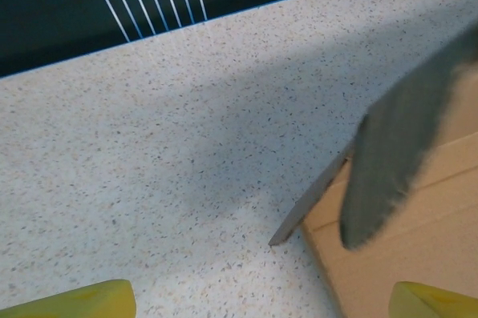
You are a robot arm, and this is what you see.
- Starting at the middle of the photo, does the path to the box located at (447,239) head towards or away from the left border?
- away from
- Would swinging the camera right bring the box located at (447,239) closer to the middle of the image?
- yes
